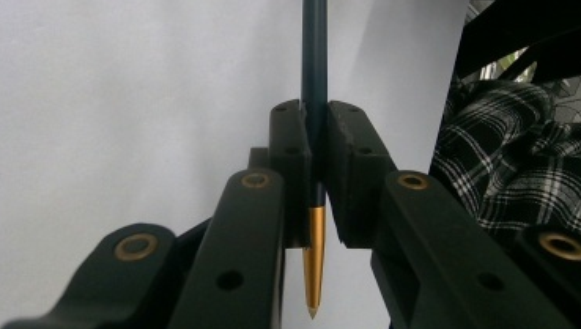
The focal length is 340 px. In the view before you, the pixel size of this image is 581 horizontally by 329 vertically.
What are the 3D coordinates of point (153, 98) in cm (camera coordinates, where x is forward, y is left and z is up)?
(13.9, 5.6, 2.7)

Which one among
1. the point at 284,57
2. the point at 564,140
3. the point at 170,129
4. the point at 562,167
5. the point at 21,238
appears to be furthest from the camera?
the point at 564,140

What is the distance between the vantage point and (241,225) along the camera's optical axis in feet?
0.213

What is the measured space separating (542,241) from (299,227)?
5.3 cm

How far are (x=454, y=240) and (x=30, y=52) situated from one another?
14.6 cm

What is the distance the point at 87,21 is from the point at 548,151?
13.87 inches

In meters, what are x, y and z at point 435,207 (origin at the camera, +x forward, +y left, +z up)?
(0.070, -0.030, -0.009)

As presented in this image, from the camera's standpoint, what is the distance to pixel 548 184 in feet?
0.866

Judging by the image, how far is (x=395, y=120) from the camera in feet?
0.665

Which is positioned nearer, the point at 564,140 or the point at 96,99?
the point at 96,99

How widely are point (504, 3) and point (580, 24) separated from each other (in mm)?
73

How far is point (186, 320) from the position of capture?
4.7 cm

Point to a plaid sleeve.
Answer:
[536,162]

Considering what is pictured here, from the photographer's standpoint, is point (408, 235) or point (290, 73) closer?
point (408, 235)

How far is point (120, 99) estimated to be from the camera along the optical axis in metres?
0.133

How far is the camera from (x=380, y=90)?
200 millimetres

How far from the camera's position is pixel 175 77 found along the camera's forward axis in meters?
0.144

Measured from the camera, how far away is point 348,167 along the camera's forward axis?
8.5cm

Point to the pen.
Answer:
[314, 44]
